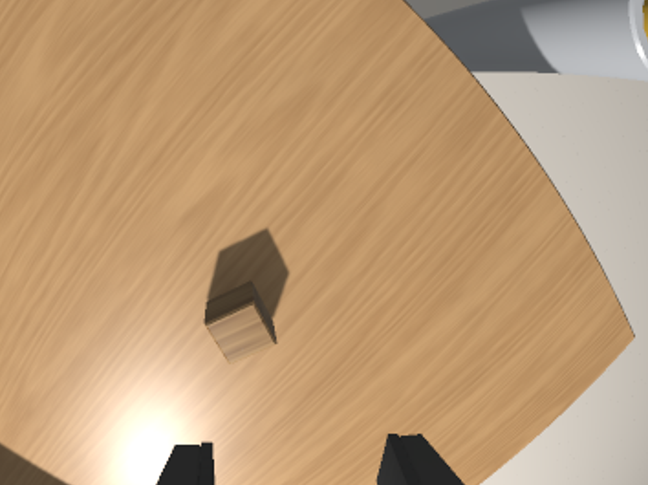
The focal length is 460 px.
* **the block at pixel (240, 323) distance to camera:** 0.260 meters
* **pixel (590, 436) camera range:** 1.356 meters
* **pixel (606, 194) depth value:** 1.038 meters
